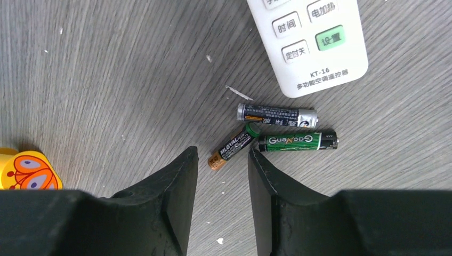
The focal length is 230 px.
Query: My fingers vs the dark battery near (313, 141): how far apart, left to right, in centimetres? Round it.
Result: right by 5
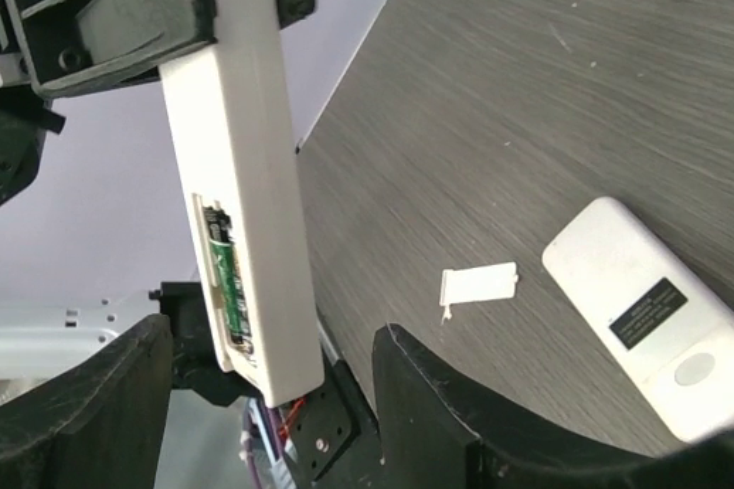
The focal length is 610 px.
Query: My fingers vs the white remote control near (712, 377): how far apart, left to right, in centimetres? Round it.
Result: right by 19
